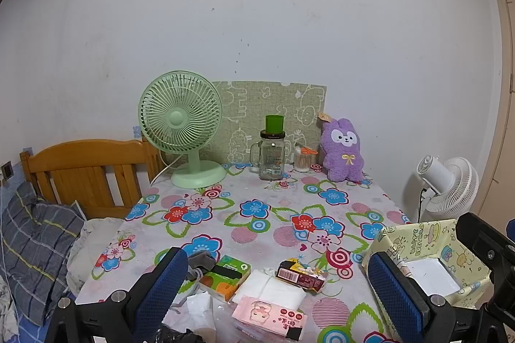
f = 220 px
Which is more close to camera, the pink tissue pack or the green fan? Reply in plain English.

Of the green fan and the pink tissue pack, the one nearer the lens is the pink tissue pack.

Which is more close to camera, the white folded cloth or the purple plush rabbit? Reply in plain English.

Of the purple plush rabbit and the white folded cloth, the one nearer the lens is the white folded cloth.

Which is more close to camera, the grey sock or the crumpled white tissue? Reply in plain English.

Of the crumpled white tissue and the grey sock, the one nearer the lens is the crumpled white tissue.

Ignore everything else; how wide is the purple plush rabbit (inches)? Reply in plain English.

Width-wise, the purple plush rabbit comes in at 5.5 inches.

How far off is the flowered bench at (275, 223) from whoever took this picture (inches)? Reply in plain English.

Along the camera's viewing axis, the flowered bench is 18.9 inches out.

